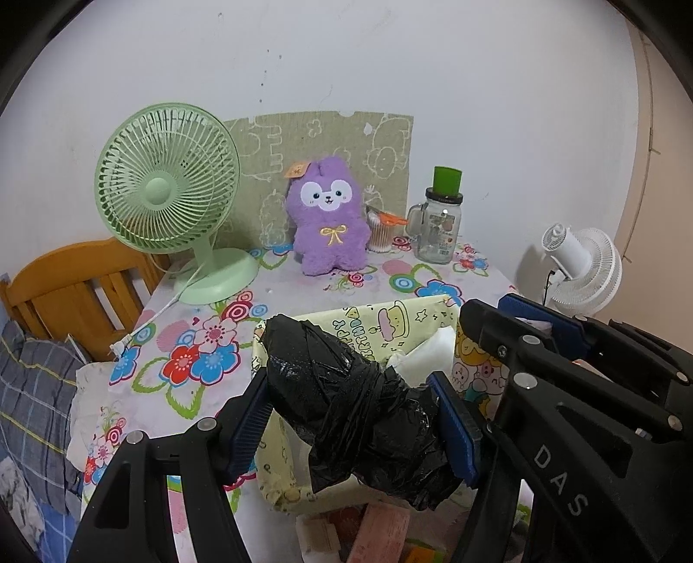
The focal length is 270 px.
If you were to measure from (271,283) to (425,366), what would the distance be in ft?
1.033

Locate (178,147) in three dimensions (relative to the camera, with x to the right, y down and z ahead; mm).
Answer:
(-204, -185, 227)

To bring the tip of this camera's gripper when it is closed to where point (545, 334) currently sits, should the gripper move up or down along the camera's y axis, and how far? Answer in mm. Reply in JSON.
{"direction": "up", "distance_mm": 23}

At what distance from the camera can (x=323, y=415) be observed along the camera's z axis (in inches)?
3.58

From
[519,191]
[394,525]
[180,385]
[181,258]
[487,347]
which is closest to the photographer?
[487,347]

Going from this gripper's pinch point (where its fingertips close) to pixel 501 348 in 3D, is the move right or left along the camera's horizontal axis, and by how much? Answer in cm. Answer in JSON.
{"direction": "right", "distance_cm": 5.9}

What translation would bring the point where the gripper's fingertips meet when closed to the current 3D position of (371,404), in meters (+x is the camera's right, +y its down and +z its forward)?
(0.008, 0.001, -0.042)

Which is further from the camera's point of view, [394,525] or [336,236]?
[336,236]

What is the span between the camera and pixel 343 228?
17.45 inches

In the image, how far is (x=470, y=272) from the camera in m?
0.487

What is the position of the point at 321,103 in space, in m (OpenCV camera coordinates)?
(-0.053, -0.380, 0.401)

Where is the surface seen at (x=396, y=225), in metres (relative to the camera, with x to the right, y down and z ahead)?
(0.088, -0.145, 0.482)

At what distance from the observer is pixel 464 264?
1.683 ft

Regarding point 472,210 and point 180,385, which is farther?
point 472,210

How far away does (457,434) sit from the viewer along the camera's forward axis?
0.072 meters

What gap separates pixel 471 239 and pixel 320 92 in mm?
524

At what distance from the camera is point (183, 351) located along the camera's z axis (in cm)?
32.1

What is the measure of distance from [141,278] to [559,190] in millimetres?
1228

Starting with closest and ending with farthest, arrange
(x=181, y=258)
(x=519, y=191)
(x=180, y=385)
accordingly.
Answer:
(x=180, y=385) → (x=181, y=258) → (x=519, y=191)

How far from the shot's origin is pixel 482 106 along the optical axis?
43.3 cm

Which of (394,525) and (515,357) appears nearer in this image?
(515,357)

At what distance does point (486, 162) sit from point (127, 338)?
0.832 meters

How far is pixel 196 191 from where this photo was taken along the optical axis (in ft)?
0.896

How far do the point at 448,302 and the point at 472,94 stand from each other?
1.717ft

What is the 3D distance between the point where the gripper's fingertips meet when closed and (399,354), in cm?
16.2

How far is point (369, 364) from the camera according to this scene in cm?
10.1

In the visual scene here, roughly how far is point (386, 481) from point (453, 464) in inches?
1.15
